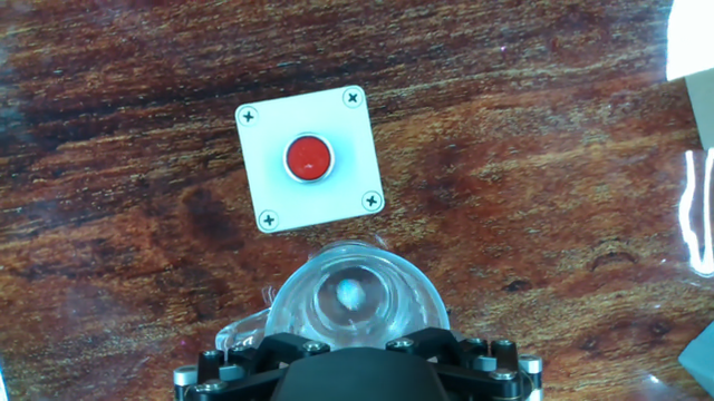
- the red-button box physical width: 2.4cm
